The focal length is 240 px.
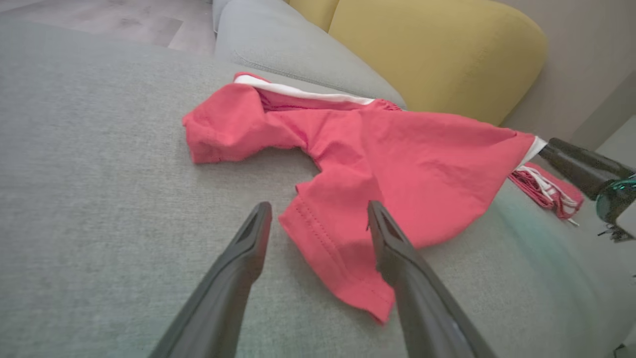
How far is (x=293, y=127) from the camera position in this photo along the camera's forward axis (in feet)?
0.65

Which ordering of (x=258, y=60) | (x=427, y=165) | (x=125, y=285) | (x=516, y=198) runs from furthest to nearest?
1. (x=258, y=60)
2. (x=516, y=198)
3. (x=427, y=165)
4. (x=125, y=285)

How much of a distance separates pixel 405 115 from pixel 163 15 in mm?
2342

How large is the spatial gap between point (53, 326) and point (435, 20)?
40.20 inches

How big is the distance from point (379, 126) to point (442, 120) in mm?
69

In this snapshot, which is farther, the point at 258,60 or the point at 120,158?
the point at 258,60

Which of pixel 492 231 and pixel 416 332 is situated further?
pixel 492 231

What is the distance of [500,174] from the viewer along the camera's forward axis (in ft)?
0.74

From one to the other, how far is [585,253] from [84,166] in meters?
0.55

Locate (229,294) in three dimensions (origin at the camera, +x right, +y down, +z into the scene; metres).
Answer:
(-0.024, 0.028, 0.065)

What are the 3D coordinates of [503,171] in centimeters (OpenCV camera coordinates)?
(17.8, -1.7, 22.8)

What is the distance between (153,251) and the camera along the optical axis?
120 millimetres

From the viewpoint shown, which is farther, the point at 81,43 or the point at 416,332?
the point at 81,43

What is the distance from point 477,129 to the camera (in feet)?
0.81

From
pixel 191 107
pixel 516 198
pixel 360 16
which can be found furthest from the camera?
pixel 360 16

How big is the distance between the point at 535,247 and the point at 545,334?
0.11m

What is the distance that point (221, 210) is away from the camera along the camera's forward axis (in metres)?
0.15

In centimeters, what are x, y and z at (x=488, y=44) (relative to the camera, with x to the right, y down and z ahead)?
(46.0, -39.1, 63.3)

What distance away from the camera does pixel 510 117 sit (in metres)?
0.82

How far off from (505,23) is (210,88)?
77.1cm

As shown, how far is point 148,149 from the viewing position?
0.528 ft

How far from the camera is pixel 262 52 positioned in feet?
1.89

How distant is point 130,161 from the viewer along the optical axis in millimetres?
149
